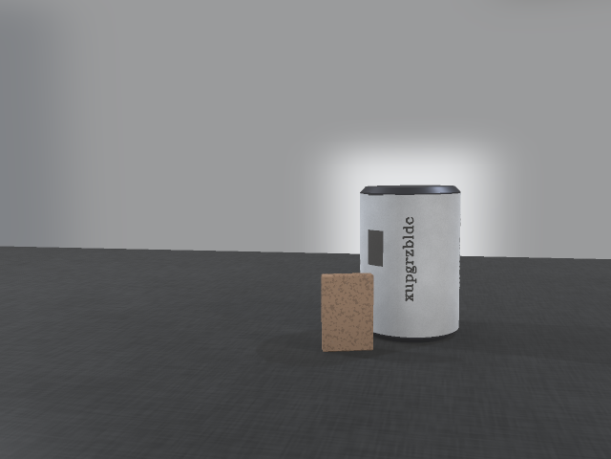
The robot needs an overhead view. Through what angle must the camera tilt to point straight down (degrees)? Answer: Approx. 84 degrees.
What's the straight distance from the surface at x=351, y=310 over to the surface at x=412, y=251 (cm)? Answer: Approx. 6.0 cm.
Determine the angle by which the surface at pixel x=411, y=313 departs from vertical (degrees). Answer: Approx. 0 degrees.
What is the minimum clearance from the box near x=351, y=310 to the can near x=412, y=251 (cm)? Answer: Approx. 1.7 cm.
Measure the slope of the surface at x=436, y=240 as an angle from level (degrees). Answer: Approx. 90 degrees.
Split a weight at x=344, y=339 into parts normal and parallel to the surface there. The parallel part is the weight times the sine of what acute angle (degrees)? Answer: Approx. 90 degrees.
